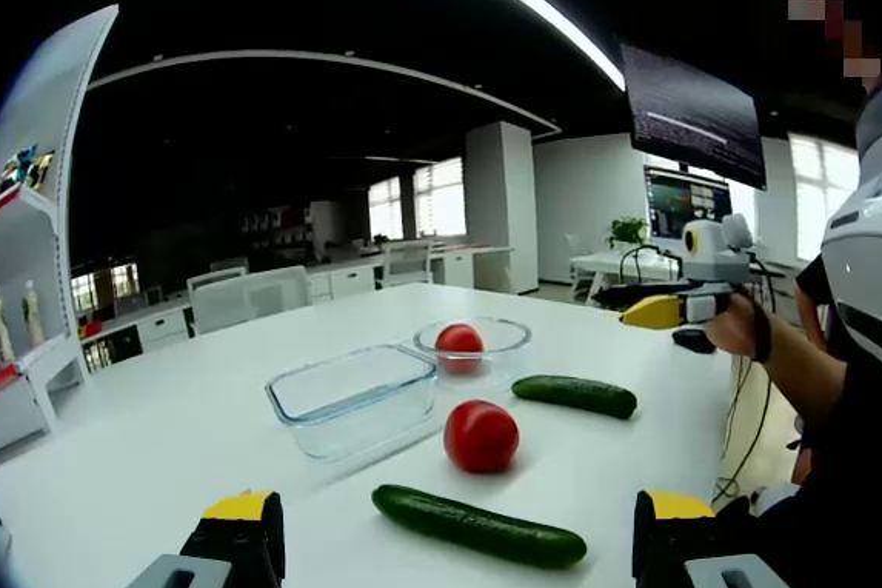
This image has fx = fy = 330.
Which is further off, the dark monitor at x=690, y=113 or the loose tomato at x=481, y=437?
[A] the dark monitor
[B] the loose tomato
A

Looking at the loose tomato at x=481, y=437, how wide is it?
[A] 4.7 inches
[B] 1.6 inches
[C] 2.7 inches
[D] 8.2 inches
C

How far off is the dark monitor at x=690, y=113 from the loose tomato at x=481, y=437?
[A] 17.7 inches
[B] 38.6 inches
B

